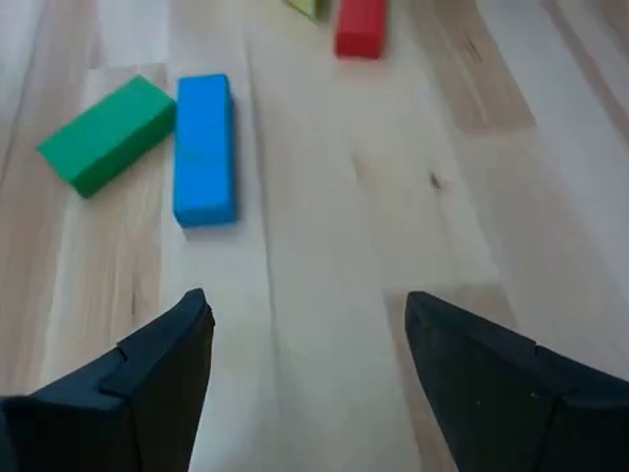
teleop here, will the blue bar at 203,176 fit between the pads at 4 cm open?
Yes.
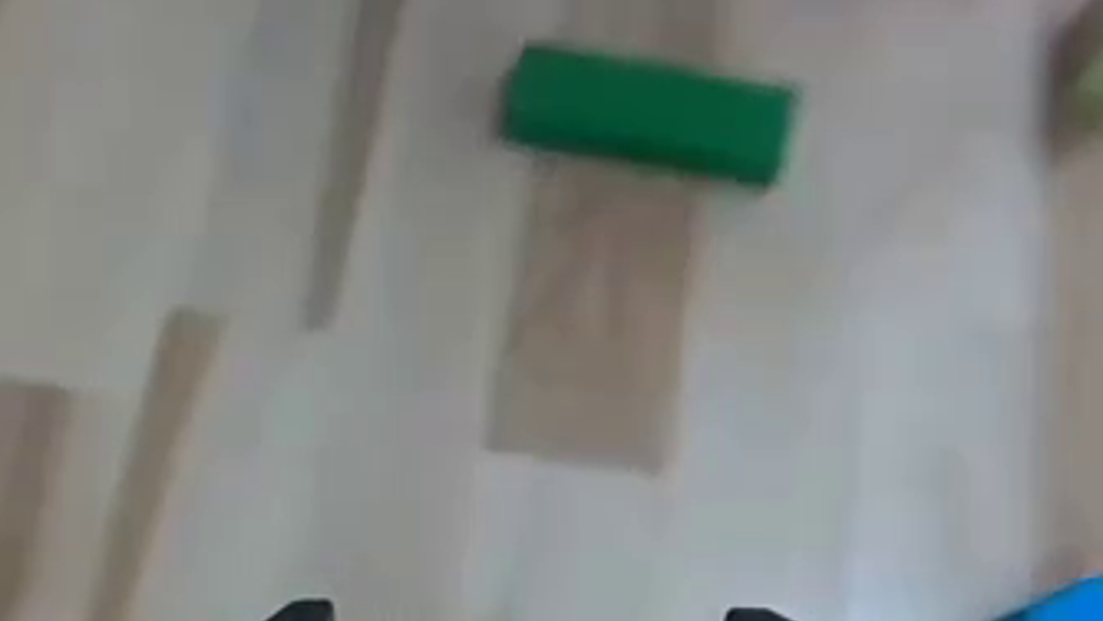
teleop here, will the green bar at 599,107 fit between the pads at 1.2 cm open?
No.
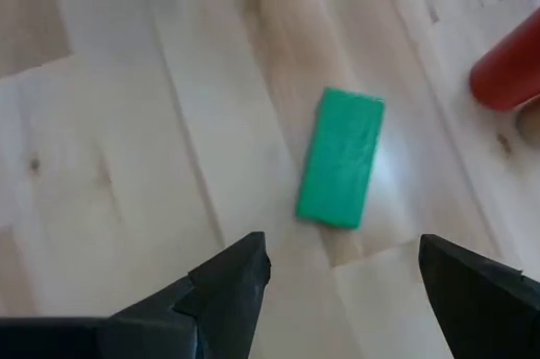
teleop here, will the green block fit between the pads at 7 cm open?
Yes.
